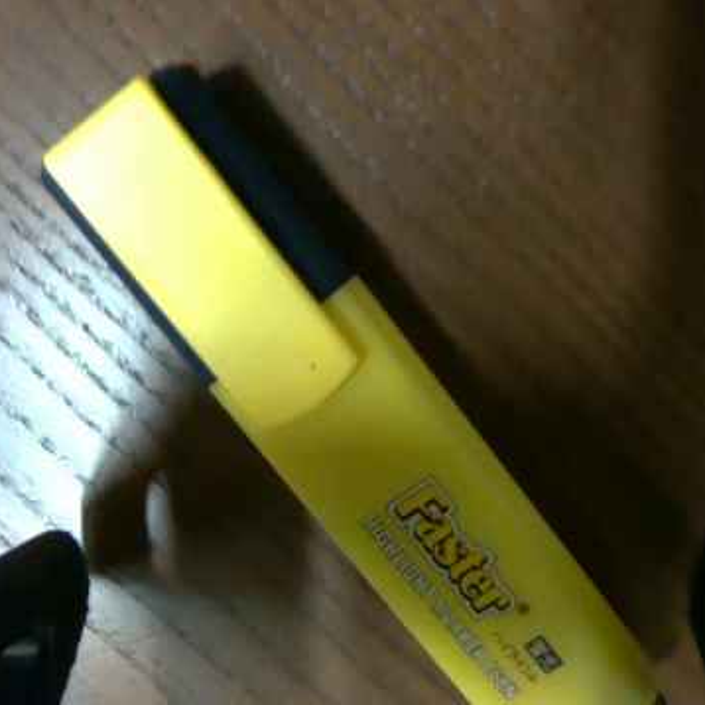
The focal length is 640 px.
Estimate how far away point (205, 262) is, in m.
0.076
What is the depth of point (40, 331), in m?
0.093
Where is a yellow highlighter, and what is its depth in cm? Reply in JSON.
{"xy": [284, 333], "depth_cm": 7.8}
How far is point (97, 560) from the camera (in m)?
0.101
